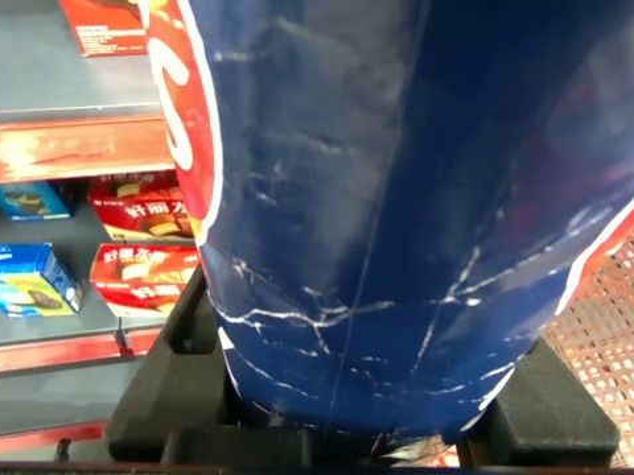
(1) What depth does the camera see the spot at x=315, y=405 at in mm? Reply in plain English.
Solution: That's 69 millimetres.
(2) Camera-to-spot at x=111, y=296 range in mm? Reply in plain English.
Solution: It's roughly 566 millimetres from the lens.
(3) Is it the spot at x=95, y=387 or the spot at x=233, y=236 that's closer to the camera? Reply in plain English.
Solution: Going with the spot at x=233, y=236.
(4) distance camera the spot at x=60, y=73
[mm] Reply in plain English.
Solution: Maybe 303 millimetres.
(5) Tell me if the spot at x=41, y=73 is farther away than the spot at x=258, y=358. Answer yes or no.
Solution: yes
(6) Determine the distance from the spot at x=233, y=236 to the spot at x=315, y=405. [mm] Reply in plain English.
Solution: About 33 millimetres, straight-line.
